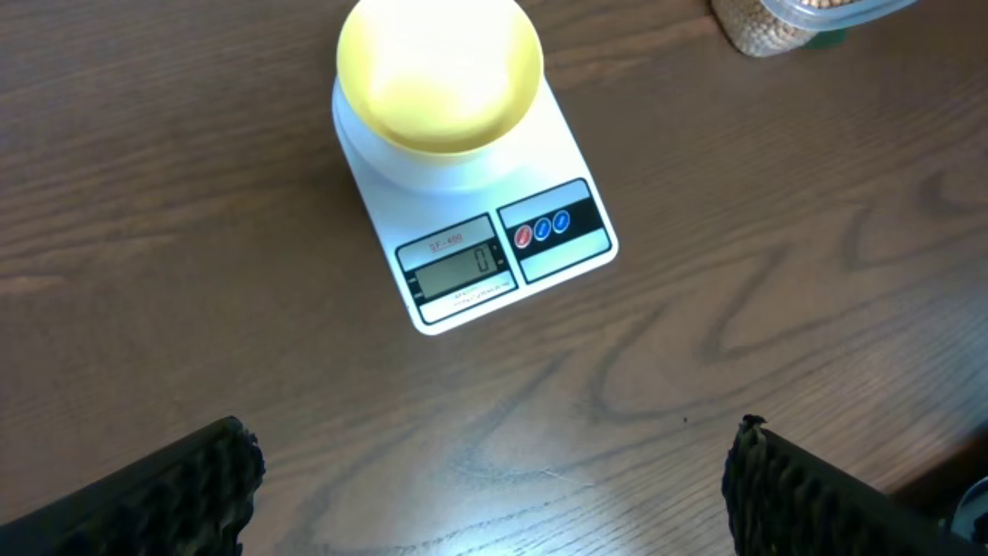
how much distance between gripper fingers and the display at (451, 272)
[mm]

Roughly 241mm

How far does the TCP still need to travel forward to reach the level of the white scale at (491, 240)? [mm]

Roughly 243mm

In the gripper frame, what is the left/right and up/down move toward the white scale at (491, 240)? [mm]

Left: 4mm; down: 53mm

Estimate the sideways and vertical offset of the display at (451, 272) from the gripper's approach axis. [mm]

Left: 30mm; down: 70mm

